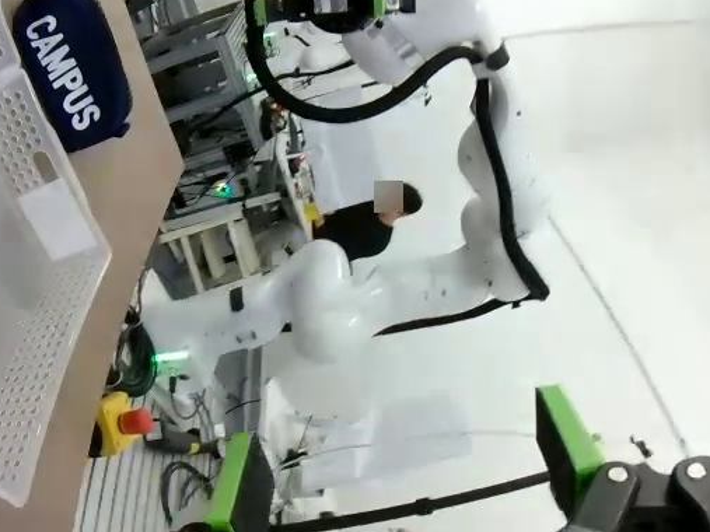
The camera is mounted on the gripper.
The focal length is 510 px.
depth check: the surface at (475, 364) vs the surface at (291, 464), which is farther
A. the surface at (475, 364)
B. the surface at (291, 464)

A

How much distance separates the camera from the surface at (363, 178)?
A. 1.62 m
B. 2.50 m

B

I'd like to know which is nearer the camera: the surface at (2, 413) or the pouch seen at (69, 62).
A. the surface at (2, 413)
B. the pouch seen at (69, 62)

A

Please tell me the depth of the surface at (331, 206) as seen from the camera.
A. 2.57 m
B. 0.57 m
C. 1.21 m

A

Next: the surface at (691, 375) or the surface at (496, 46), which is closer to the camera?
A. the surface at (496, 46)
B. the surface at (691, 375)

A

